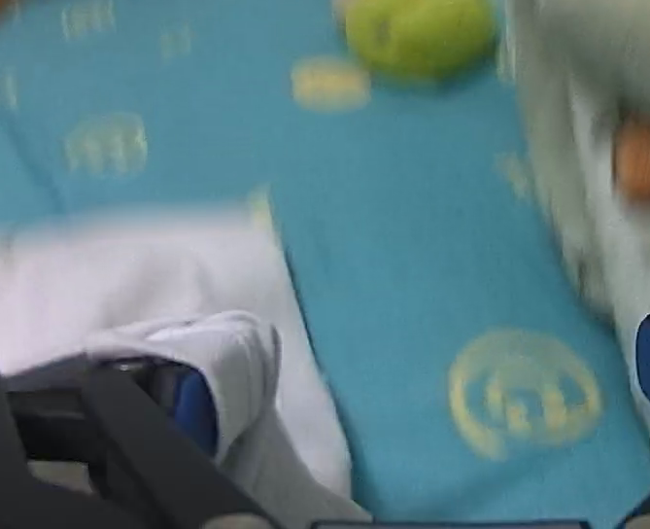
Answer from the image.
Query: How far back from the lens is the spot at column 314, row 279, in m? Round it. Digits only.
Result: 0.43
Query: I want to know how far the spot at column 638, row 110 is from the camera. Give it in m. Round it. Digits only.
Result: 0.26
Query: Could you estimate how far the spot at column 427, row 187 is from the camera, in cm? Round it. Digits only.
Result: 50
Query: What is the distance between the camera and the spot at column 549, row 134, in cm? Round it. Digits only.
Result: 37
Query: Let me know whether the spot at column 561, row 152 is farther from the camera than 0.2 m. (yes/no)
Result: yes
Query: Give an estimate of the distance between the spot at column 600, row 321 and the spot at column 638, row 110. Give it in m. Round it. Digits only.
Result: 0.16
